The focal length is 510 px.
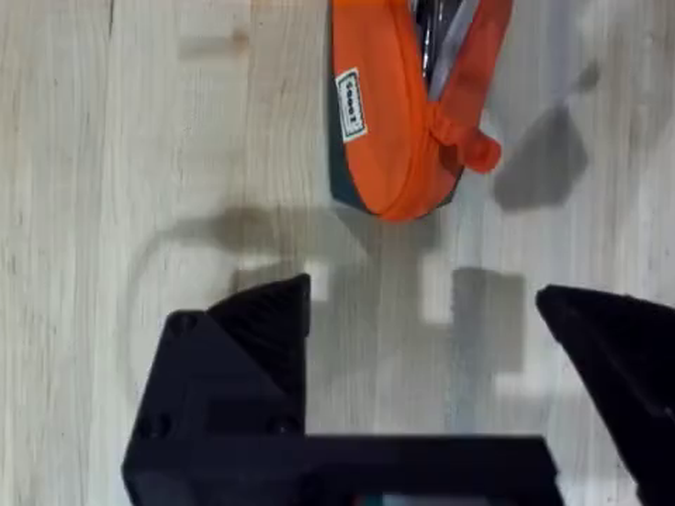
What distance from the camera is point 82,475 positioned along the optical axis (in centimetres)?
32.2

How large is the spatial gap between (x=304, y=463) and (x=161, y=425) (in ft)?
0.130

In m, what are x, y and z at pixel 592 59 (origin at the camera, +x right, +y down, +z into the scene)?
(0.165, -0.125, 0.342)

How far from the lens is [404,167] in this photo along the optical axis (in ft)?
0.847

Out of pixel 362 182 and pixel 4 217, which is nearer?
pixel 362 182

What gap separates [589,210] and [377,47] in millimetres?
180

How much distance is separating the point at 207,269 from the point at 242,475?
234 millimetres

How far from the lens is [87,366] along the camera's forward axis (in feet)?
1.060

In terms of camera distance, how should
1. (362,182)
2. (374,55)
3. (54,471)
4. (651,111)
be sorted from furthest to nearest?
(651,111) → (54,471) → (362,182) → (374,55)

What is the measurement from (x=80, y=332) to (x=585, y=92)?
36.2 cm

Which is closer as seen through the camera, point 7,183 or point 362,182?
point 362,182

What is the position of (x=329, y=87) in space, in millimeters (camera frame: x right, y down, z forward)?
(-5, -107, 334)

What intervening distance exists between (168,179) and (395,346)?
183mm

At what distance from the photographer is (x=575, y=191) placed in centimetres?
33.9

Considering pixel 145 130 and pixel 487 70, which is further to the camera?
pixel 145 130

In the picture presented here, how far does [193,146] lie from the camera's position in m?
0.329

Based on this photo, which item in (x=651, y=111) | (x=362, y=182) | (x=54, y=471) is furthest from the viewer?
(x=651, y=111)

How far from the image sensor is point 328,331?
12.97 inches

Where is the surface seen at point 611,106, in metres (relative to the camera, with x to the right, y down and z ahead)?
(0.176, -0.095, 0.341)

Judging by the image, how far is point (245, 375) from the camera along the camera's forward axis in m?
0.136

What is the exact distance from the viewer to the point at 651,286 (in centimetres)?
34.0

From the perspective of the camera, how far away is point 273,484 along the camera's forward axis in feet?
0.344

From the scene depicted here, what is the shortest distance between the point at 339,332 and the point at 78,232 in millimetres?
182
